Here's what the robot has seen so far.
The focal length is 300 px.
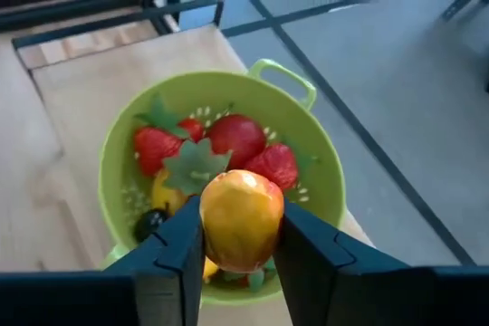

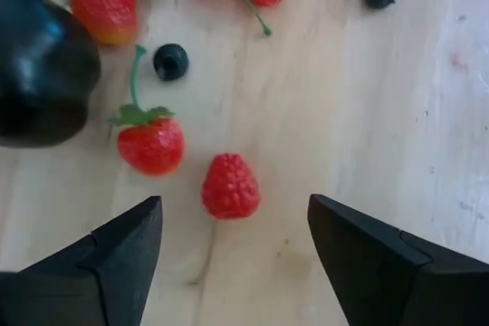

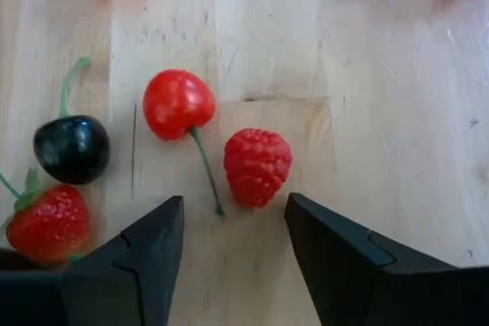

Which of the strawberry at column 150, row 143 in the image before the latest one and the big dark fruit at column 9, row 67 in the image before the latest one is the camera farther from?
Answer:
That would be the strawberry.
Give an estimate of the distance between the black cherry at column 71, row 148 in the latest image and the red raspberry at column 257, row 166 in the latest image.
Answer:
Around 2.5 inches, point to point.
